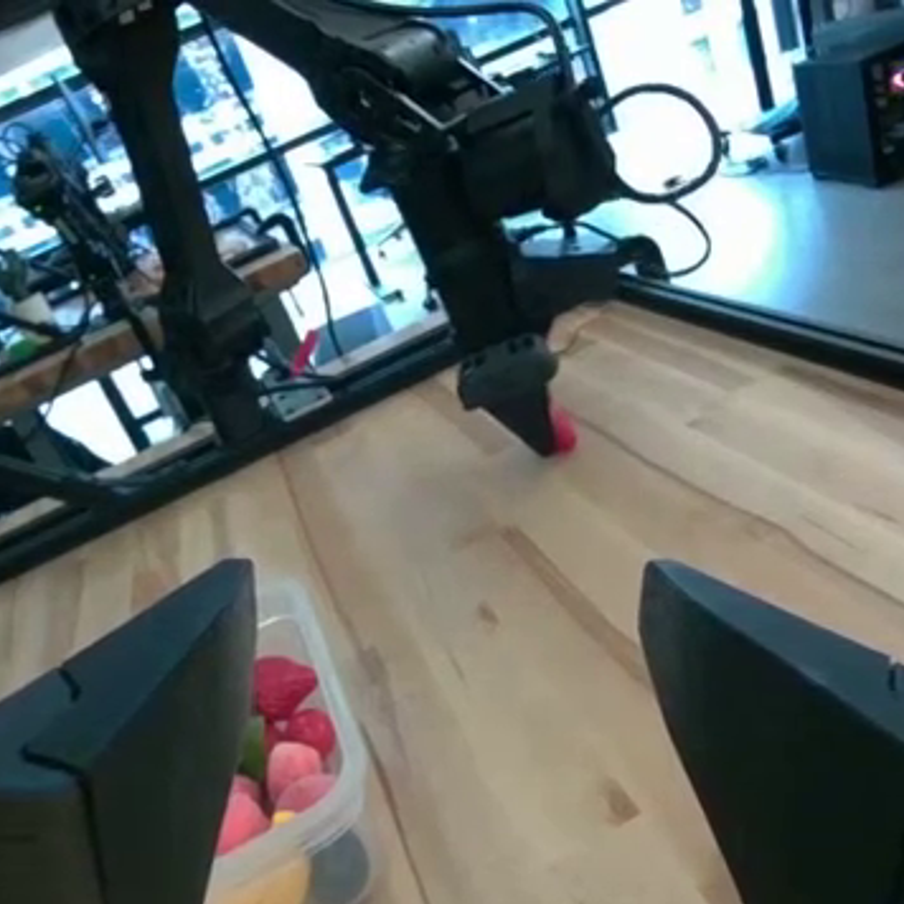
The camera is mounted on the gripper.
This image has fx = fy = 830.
* **TCP approach distance the red strawberry at (285, 681):** 9.0 inches
* **fingertip-to-toy fruit at (290, 763) distance:** 10.9 inches
* **sideways and up-down fingertip shift to the red strawberry at (285, 681):** 2.5 inches left, 7.0 inches down
